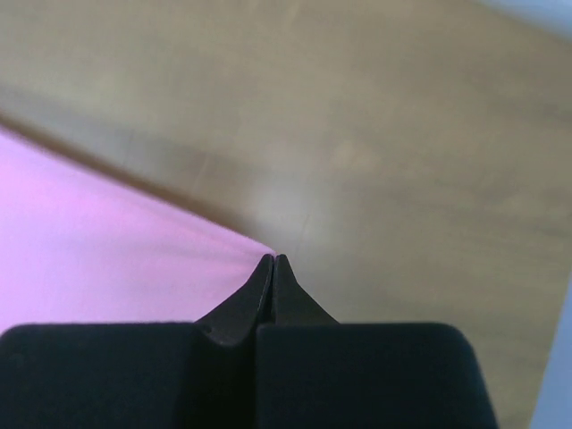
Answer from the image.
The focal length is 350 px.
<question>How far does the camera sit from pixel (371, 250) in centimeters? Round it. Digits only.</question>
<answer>24</answer>
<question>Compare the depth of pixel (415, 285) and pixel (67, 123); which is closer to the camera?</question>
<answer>pixel (67, 123)</answer>
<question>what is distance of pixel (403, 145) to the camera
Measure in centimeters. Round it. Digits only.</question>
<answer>25</answer>
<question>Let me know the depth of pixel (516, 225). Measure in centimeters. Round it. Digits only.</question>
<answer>27</answer>
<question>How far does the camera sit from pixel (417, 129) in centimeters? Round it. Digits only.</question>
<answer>25</answer>
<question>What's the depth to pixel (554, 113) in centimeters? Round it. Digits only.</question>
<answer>27</answer>
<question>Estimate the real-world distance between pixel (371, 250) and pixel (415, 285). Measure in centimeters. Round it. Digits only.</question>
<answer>4</answer>
